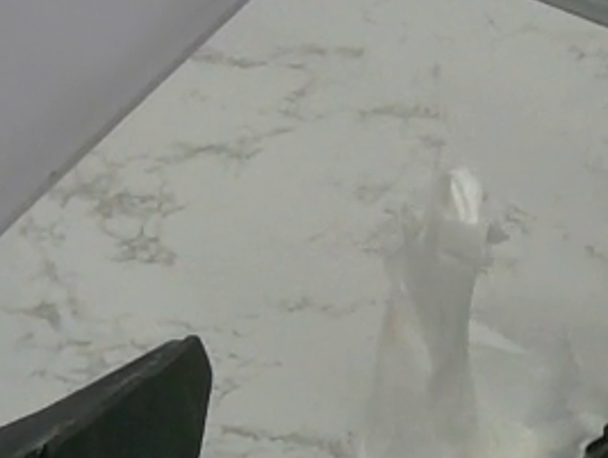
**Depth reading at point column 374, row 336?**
61.2 cm

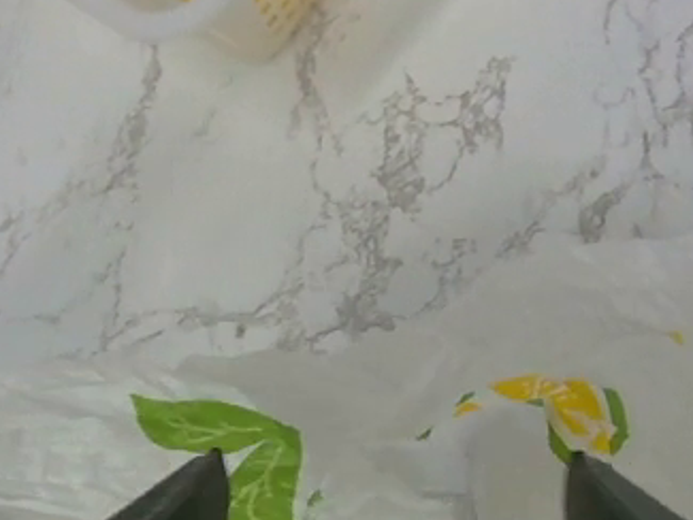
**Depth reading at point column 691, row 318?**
35.9 cm

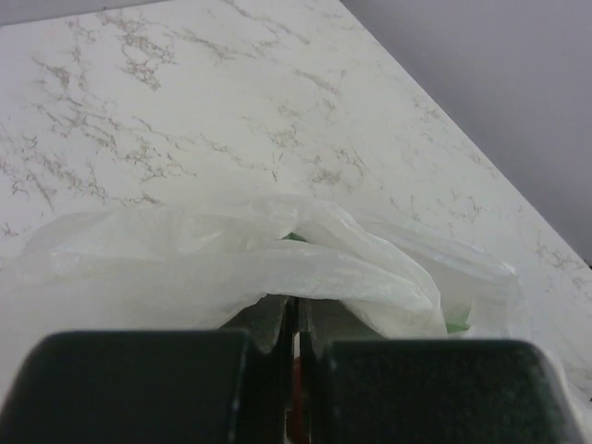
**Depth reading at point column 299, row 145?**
43.8 cm

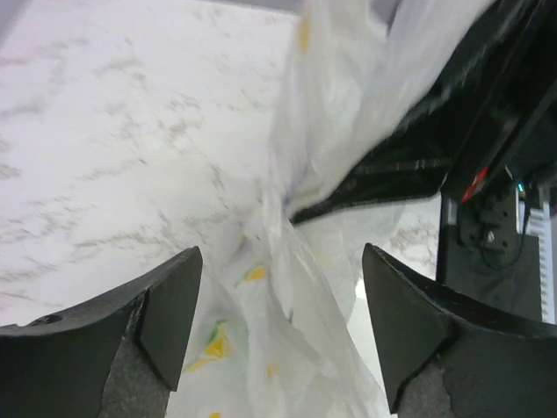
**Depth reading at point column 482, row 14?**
11.1 cm

